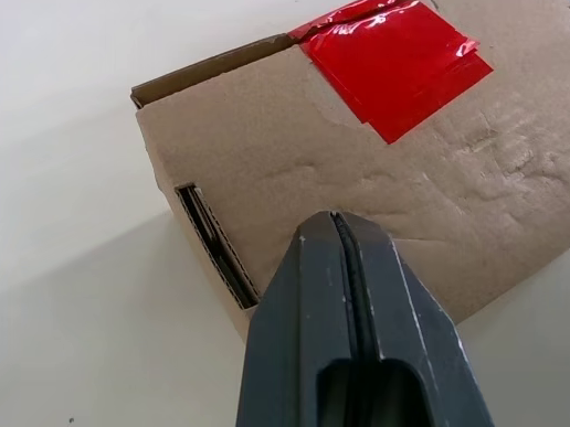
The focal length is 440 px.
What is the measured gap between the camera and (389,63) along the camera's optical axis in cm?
11.9

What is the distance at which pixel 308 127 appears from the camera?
11.0 centimetres

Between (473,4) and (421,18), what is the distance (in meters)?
0.019

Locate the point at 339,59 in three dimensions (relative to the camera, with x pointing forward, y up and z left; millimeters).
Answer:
(119, 43, -15)

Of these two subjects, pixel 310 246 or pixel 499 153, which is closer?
pixel 310 246

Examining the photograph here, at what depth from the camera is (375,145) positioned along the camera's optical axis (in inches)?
4.28

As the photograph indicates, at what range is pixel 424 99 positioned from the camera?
4.52 inches

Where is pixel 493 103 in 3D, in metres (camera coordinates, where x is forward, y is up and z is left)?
(0.115, 0.030, -0.057)

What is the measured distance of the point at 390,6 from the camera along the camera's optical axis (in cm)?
12.9

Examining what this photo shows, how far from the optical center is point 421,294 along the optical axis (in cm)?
6.6

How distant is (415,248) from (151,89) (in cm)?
7.8

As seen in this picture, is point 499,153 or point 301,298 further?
point 499,153

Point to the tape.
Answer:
(391,53)

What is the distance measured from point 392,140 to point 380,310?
59 millimetres

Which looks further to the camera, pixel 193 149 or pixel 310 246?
pixel 193 149

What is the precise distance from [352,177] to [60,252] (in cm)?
11.2

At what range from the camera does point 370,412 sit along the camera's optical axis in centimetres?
6.2

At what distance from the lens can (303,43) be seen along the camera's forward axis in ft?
0.397
